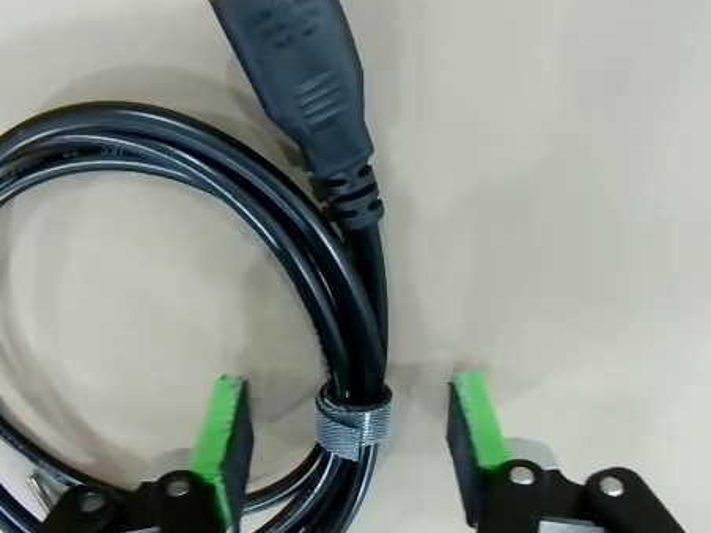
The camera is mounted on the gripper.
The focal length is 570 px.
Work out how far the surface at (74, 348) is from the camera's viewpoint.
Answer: 0.151 meters or so.
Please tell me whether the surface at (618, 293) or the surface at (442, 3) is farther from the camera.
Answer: I'd go with the surface at (618, 293).
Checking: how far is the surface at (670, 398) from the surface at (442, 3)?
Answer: roughly 0.134 meters
